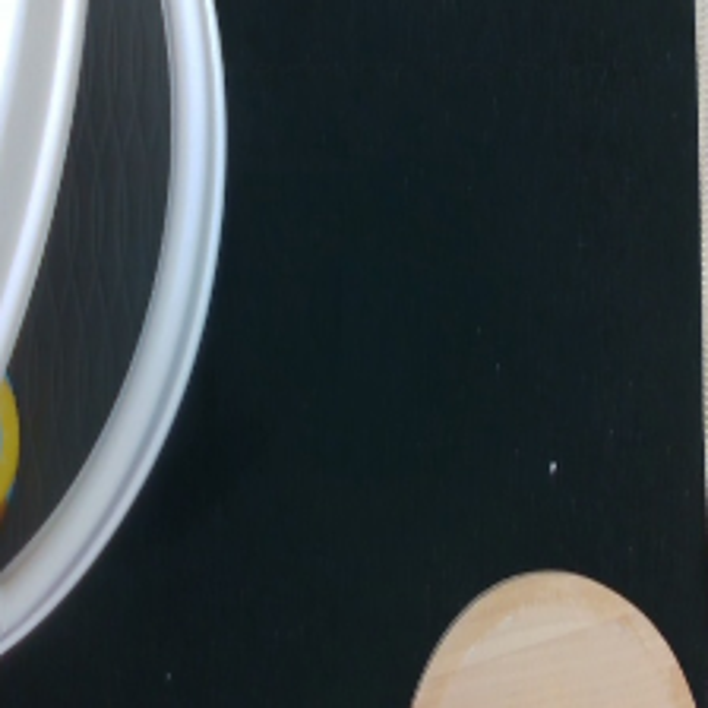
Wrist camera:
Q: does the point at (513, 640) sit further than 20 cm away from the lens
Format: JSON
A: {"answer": true}
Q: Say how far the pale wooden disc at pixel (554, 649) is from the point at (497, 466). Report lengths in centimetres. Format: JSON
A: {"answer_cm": 5.5}
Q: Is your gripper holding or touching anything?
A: Nothing that can be seen.
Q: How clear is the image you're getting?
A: It is a bit soft and low in detail, but the main shapes are easy to make out.
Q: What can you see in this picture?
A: A dark, nearly black surface has part of a white curved-rim object with a dark interior on the left and a pale, rounded wooden piece at the bottom right.
